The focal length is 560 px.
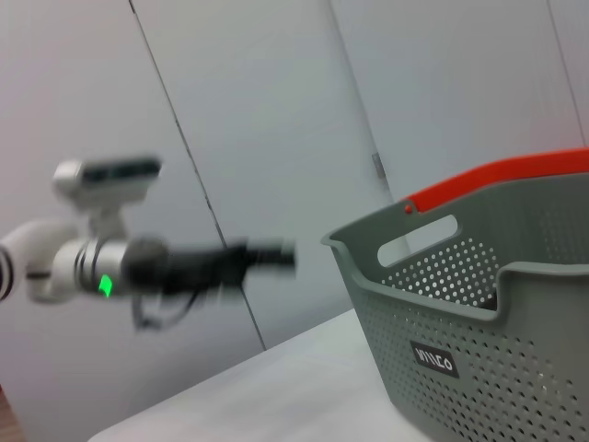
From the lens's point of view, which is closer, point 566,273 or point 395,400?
point 566,273

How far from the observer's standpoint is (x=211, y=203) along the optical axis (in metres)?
0.945

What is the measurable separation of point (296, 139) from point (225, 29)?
8.36 inches

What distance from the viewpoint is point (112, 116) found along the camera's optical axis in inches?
35.48

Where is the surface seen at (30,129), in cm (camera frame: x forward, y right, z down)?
(88.2, -42.2, -14.6)

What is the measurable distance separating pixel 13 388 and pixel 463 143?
2.658 ft

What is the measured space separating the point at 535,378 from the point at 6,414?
131.9cm

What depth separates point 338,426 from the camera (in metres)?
0.604

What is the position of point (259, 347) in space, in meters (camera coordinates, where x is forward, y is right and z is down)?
(0.986, -0.071, 0.221)

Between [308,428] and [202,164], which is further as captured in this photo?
[202,164]

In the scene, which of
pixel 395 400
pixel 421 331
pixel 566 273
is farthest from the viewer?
pixel 395 400

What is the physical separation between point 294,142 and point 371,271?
0.401 meters

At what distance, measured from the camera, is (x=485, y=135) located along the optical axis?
0.744m

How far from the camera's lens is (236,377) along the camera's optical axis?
32.98 inches

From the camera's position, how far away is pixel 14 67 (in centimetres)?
86.8

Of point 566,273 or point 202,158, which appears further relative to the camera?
point 202,158

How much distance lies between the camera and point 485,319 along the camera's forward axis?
14.15 inches

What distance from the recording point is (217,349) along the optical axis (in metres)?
0.976

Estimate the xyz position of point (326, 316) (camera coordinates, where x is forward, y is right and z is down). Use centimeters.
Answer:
(100.1, 4.7, 16.8)

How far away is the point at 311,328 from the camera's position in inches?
39.32

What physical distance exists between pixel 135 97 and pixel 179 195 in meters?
0.172

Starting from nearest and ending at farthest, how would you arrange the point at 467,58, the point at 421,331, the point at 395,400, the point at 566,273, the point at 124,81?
the point at 566,273
the point at 421,331
the point at 395,400
the point at 467,58
the point at 124,81

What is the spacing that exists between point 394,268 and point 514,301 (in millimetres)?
297
